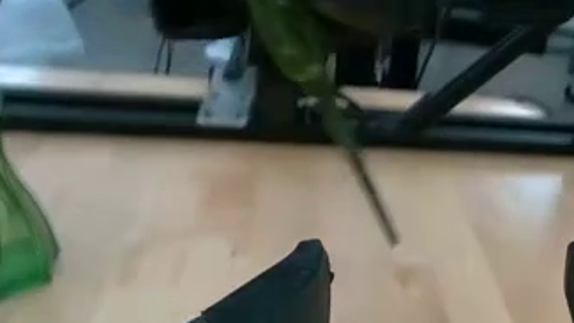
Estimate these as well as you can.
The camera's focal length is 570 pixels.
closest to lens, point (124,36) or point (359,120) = point (359,120)
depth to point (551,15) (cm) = 20.1
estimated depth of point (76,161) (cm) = 58.0
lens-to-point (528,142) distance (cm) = 62.4
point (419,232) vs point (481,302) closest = point (481,302)
